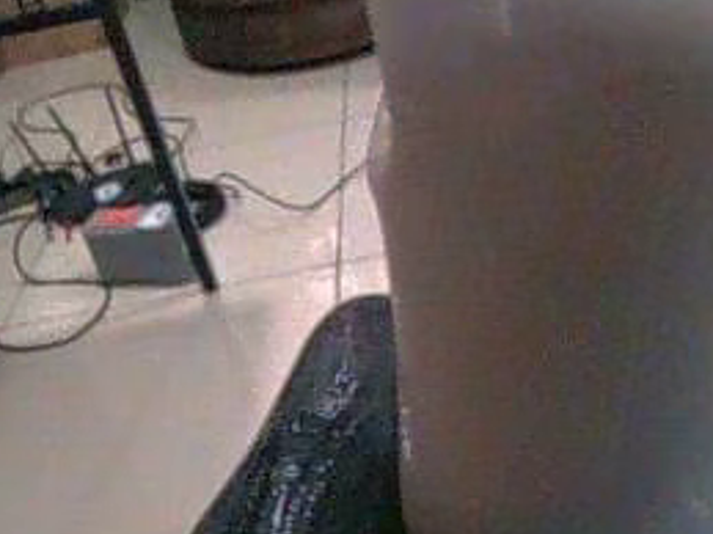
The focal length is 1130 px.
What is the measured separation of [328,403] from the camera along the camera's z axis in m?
0.068

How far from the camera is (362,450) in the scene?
6.4 cm

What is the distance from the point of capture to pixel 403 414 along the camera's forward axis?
0.063 m

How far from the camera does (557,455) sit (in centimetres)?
5.4

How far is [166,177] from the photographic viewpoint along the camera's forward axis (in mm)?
1435

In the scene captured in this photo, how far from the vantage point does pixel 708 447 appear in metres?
0.054

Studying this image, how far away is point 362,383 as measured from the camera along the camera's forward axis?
2.72 inches
